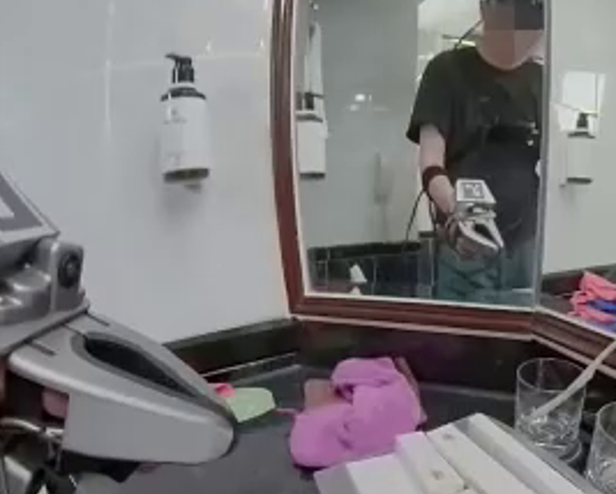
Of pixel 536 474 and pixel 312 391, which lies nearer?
pixel 536 474

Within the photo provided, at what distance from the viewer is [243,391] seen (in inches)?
22.42

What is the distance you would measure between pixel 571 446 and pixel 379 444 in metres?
0.213

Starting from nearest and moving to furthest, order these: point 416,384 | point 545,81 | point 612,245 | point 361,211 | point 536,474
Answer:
point 536,474
point 545,81
point 416,384
point 361,211
point 612,245

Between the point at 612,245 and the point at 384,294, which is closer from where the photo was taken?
the point at 384,294

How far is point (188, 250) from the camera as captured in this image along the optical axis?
0.577m

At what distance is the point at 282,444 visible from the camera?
1.339 ft

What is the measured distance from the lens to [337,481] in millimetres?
271

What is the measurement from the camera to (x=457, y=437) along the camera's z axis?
10.29 inches

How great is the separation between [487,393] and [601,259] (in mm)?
697

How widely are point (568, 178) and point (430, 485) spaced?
2.450ft

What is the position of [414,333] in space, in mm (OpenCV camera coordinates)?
(142, 118, 467)

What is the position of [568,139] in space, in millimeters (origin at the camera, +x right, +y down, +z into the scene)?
(538, -281, 643)

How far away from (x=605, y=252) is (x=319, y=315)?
834 millimetres

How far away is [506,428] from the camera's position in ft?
0.828

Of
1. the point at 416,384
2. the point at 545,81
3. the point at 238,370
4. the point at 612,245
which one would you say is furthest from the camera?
the point at 612,245

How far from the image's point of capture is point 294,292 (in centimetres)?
59.2

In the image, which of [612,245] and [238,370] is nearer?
[238,370]

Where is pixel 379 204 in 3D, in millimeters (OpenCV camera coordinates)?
(96, -62, 503)

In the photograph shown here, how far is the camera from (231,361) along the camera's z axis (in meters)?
0.597

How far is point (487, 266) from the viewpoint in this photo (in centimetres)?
39.6

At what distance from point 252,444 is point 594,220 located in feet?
3.102

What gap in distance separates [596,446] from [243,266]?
0.538m
